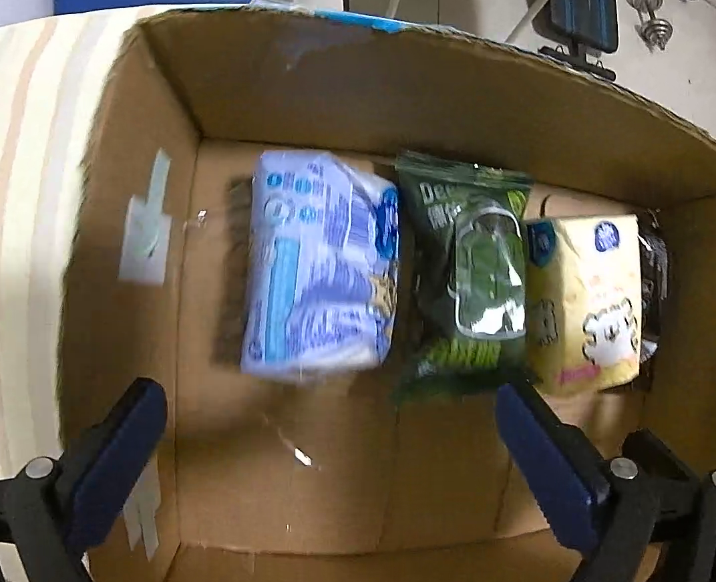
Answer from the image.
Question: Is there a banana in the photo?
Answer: No, there isn't.

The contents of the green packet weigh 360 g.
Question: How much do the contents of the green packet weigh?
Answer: 360 g

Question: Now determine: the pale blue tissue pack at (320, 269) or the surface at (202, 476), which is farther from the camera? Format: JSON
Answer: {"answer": "surface at (202, 476)"}

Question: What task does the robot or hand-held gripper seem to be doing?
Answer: It seems to be picking packaged items out of a cardboard box or placing them in it.

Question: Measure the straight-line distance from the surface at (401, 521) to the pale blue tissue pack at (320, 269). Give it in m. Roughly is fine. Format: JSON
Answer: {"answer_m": 0.17}

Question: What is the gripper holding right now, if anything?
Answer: The gripper is open and isn't holding anything.

